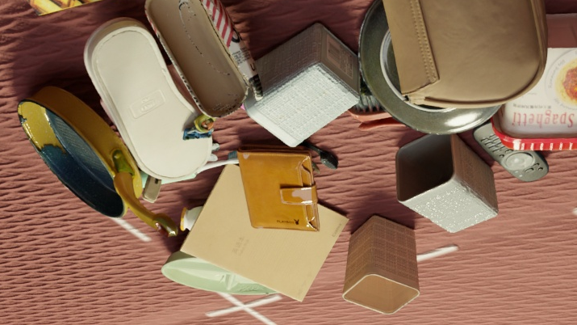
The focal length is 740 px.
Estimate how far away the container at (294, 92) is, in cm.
86.7
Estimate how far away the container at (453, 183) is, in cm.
97.7
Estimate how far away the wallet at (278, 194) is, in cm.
102.3
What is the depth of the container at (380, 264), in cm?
111.3
